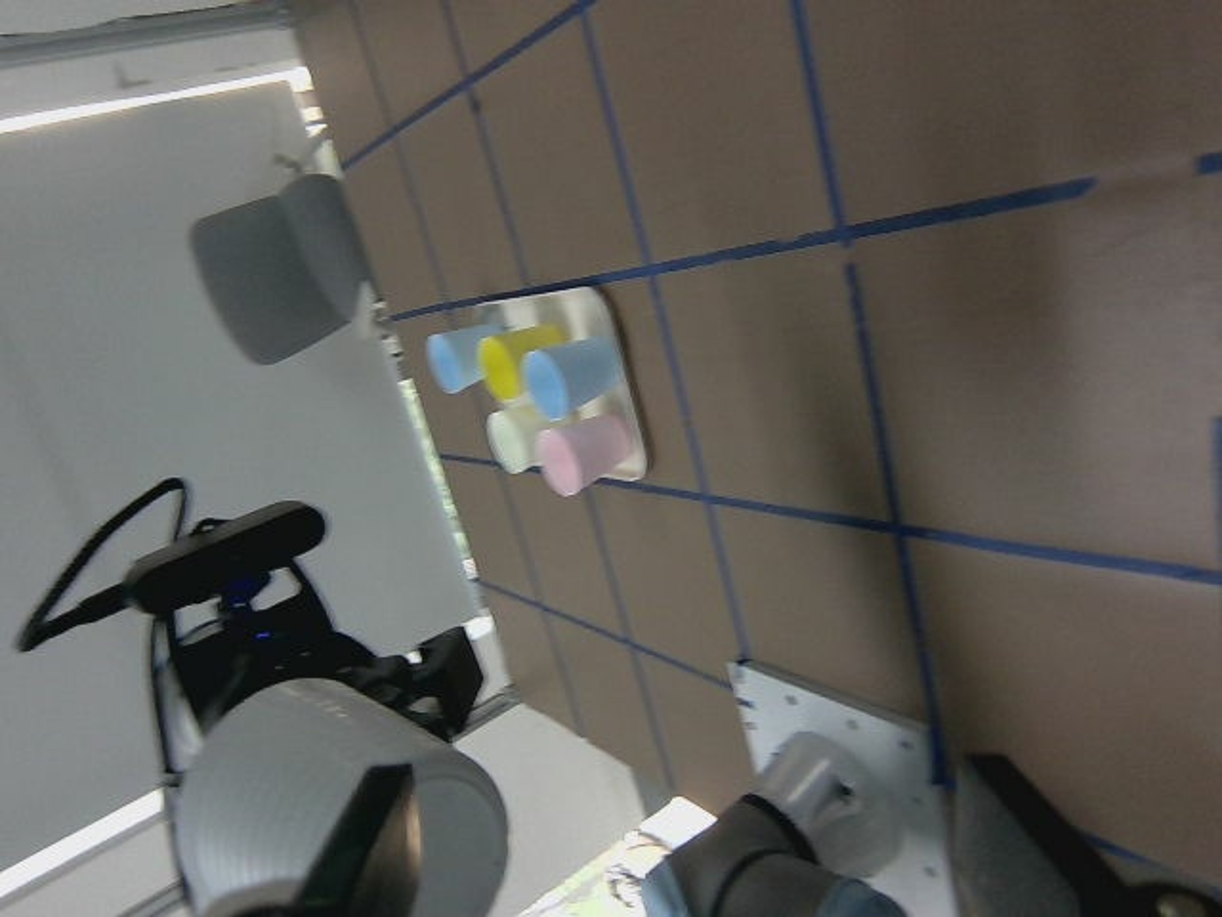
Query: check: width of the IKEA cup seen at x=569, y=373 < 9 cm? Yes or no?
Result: yes
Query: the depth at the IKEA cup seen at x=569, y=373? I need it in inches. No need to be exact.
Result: 35 in
